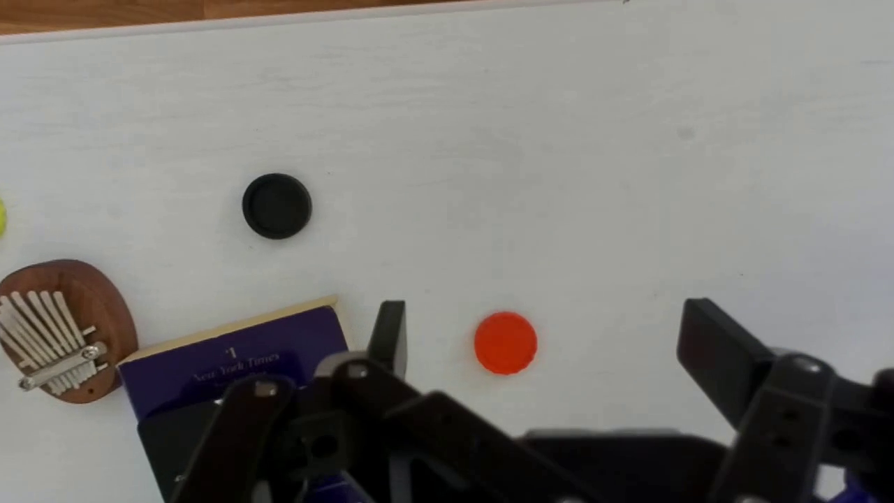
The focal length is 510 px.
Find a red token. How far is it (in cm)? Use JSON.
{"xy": [506, 343], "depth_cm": 26.0}
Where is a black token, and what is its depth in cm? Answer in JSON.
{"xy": [277, 207], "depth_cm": 24.8}
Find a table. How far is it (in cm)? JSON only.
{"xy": [601, 175], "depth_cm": 25.3}
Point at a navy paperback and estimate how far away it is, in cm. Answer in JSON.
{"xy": [237, 355], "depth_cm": 23.0}
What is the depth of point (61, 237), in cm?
25.1
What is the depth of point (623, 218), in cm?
25.6
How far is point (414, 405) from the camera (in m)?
0.095
